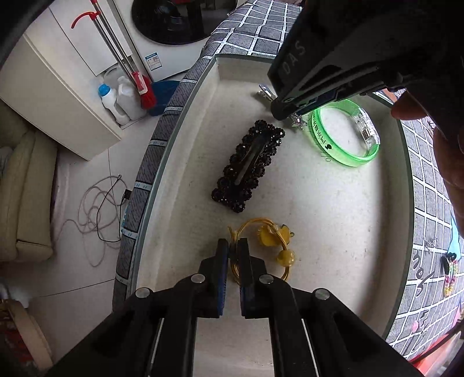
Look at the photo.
Would the black beaded clip make it through a 0.063 meters-wide passage? Write 1 for yes and 0 for no.

1

Estimate the real-world distance between the black beaded clip at 250,159 and the tray at 350,219.

0.100 meters.

